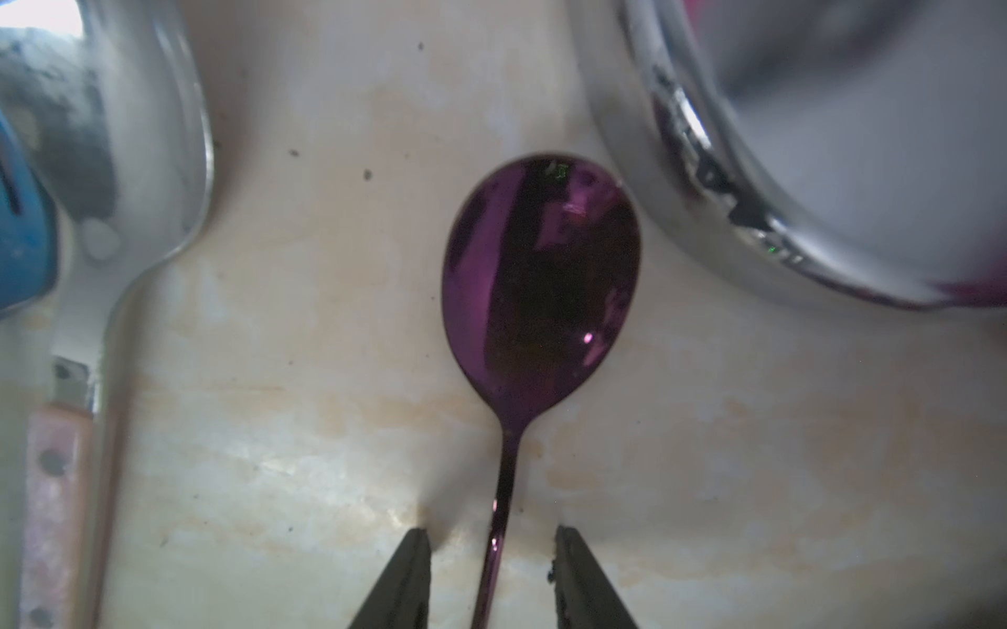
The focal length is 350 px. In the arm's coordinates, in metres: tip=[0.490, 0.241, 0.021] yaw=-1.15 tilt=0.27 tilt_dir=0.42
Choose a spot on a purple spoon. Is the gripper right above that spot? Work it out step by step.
Purple spoon: pixel (557, 195)
Spot straight below the gripper: (517, 524)
Gap right in the picture ~ 0.006 m
Gap up in the picture ~ 0.078 m
Picture right, in the arm's axes = (cos(yaw), sin(yaw)) = (cos(-1.15), sin(-1.15)) = (0.408, -0.913)
Picture up, in the arm's axes = (-sin(yaw), cos(yaw)) = (0.913, 0.408)
Move = gap right * picture right + gap up * picture up = 0.006 * (0.408, -0.913) + 0.078 * (0.913, 0.408) = (0.074, 0.026) m
Target = tip + move = (0.490, 0.241) + (0.074, 0.026) = (0.564, 0.267) m
Distance to move = sqrt(0.074**2 + 0.026**2) = 0.078 m
Lined up (within 0.02 m)? 0.078 >= 0.02, so no
